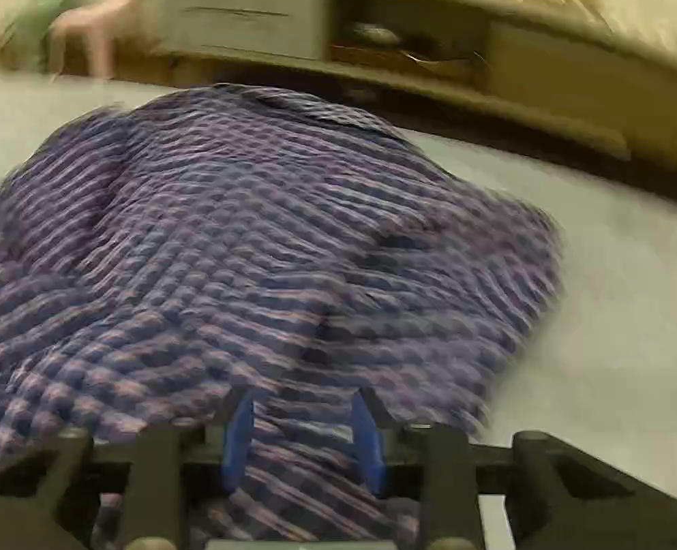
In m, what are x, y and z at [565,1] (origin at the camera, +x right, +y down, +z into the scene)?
(0.696, -0.818, 1.276)

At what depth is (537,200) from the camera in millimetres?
326

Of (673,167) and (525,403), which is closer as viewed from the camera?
(525,403)

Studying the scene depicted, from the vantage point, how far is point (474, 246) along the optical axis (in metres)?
0.262

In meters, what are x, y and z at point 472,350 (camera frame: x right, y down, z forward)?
(0.056, 0.031, 0.208)

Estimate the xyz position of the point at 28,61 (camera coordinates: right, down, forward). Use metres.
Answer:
(-1.561, -1.115, 2.121)

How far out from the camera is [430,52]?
1455mm

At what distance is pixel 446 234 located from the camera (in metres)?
0.264

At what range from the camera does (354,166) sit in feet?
1.020

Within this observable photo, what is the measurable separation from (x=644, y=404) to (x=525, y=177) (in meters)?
0.199

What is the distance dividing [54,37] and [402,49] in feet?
5.660

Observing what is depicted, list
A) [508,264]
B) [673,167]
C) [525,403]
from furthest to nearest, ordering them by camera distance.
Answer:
[673,167] > [508,264] > [525,403]

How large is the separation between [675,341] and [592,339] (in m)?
0.054

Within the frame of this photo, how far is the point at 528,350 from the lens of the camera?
22.1 cm

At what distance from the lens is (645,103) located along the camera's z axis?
1086mm

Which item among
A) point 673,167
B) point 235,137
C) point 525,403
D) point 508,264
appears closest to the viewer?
point 525,403

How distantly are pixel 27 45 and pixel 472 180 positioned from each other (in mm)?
2591

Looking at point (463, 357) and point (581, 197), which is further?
point (581, 197)

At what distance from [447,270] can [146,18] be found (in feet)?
7.552

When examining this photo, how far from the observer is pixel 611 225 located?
0.308m

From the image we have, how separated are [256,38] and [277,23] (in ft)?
0.320

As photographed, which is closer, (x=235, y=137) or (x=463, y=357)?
(x=463, y=357)

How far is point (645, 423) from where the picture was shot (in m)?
0.188
